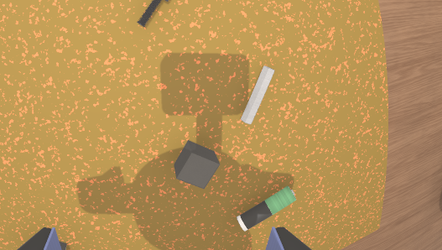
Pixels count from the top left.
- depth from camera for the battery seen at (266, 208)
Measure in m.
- 0.233 m
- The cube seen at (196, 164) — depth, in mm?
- 191 mm
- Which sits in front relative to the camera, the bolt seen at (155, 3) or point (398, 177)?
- the bolt seen at (155, 3)
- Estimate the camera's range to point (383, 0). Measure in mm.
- 202 mm
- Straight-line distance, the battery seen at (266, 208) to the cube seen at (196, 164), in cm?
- 8.0 cm
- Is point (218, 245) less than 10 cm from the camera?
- no
